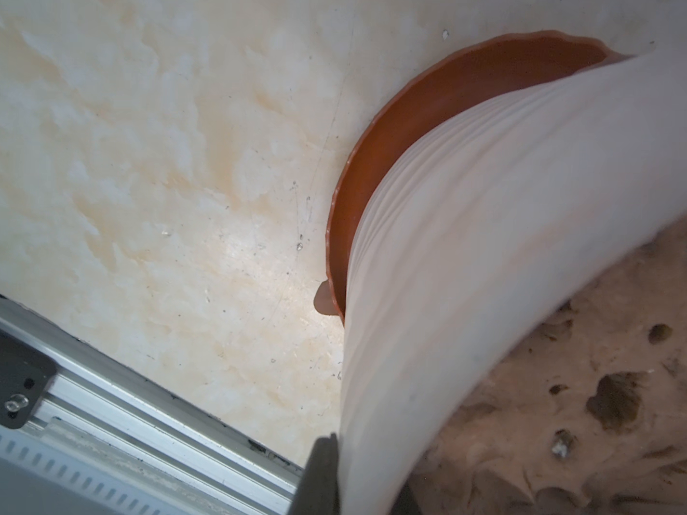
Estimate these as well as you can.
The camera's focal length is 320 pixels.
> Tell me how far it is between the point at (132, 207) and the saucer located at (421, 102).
Around 18.8 cm, point to point.
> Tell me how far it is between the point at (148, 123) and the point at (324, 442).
Around 19.4 cm, point to point.
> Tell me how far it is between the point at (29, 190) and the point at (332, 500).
Around 25.4 cm, point to point.
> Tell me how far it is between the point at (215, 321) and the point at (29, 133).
Around 15.3 cm, point to point.
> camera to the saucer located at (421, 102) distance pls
Depth: 18.2 cm.
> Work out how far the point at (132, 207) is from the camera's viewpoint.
It's about 20.6 cm away.
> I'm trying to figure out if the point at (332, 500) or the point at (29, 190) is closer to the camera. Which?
Going with the point at (332, 500).
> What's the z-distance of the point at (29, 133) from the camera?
About 19.0 cm from the camera.
